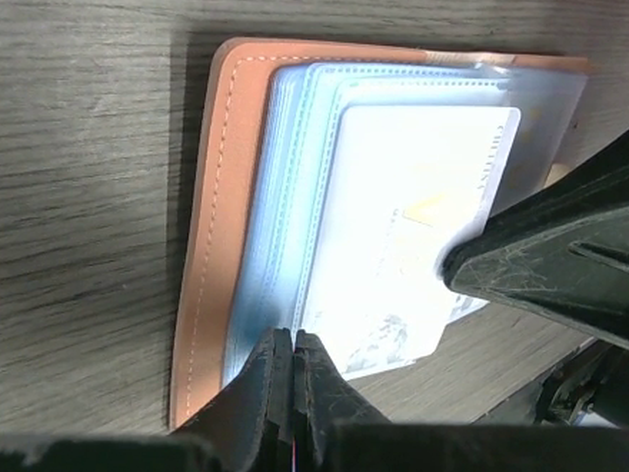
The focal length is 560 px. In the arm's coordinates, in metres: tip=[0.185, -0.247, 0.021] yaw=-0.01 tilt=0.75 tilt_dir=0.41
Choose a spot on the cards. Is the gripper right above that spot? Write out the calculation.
Cards: at (418, 199)
Where the gripper would land: (266, 322)
Offset right in the image ≈ 0.039 m
Offset up in the image ≈ 0.032 m
Image right, in the arm's axes = (cos(yaw), sin(yaw)) = (cos(-0.01), sin(-0.01)) = (1.000, -0.010)
Image up, in the arm's axes = (-sin(yaw), cos(yaw)) = (0.010, 1.000)
Move = offset right × image right + offset up × image up = 0.039 × (1.000, -0.010) + 0.032 × (0.010, 1.000) = (0.039, 0.032) m
Target = tip + move = (0.185, -0.247) + (0.039, 0.032) = (0.224, -0.215) m
Distance to move = √(0.039² + 0.032²) = 0.050 m
Lined up (within 0.02 m)? 0.050 ≥ 0.02, so no
